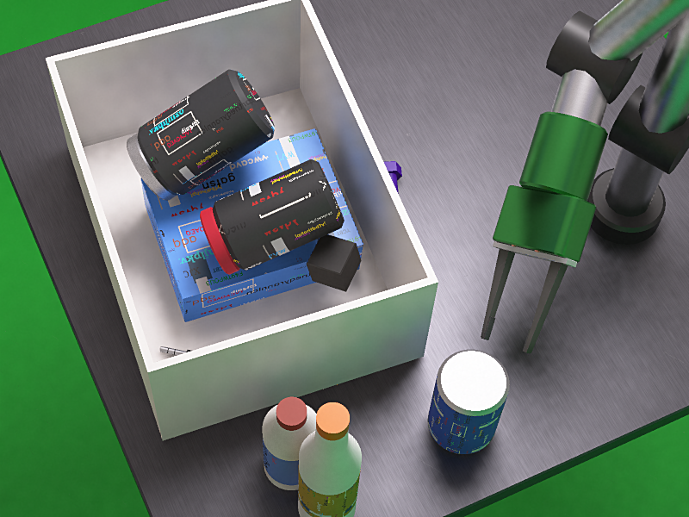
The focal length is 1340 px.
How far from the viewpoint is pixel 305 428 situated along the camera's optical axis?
130.6 centimetres

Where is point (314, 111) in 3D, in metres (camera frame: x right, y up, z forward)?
(-0.036, 0.177, 1.615)

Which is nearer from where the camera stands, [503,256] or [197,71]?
[503,256]

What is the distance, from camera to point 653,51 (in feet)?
5.611

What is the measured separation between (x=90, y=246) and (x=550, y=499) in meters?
1.172

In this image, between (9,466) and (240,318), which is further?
(9,466)

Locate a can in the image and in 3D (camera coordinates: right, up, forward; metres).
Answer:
(468, 401), at (0.124, -0.142, 1.336)

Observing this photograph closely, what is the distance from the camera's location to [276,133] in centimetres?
162.2

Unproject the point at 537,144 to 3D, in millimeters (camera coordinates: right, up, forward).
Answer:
(197, 116, 1361)

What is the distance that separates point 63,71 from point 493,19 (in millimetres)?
573

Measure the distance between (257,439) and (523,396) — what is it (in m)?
0.293

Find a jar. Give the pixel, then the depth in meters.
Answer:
[271,217], 1.379 meters

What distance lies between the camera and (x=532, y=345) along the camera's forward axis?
1347 millimetres

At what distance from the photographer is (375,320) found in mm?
1359

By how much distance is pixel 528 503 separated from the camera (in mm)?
2390

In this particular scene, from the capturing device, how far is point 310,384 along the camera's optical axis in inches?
56.53

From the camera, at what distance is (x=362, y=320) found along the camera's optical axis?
1.348 metres

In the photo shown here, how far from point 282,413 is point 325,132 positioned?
0.427m

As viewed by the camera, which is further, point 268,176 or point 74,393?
point 74,393
